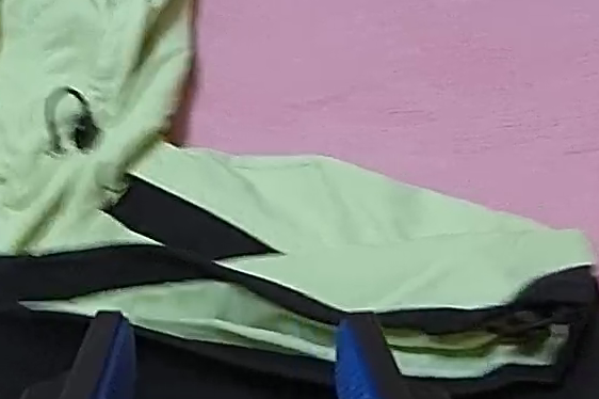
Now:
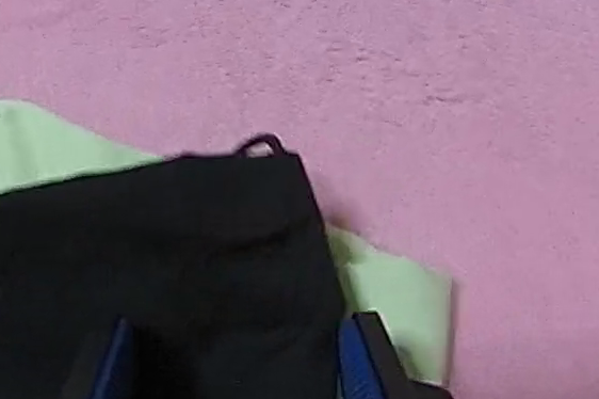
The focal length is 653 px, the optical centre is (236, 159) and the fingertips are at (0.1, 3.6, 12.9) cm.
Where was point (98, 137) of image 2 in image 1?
[387, 178]
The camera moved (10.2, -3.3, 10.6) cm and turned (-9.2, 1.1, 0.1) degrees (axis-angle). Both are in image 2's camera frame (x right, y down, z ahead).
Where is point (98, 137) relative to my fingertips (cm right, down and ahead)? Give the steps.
Same point in image 1: (387, 178)
Lens distortion: small
Without the rotation = (387, 178) rotated by (9.2, -1.1, -0.1) degrees = (375, 73)
Disparity in x = 375 - 98 = 277 px
Pixels from centre = 375 - 236 = 139 px
Depth = (focal length * move right - pixels from centre * move ahead) / disparity = (653 * 10.2 - 139 * 10.6) / 277 = (6660.6 - 1473.4) / 277 = 5187.2 / 277 = 18.7 cm
Right of the camera = (x - centre x) * depth / focal length = (98 - 236) * 18.7 / 653 = -4.0 cm
Down from the camera = (y - centre y) * depth / focal length = (137 - 159) * 18.7 / 653 = -0.6 cm
Offset = (right, down, depth) - fingertips = (-4.0, -0.6, 18.7) - (0.1, 3.6, 12.9) = (-4.1, -4.2, 5.8) cm
Would closing now pinch that exact spot? no
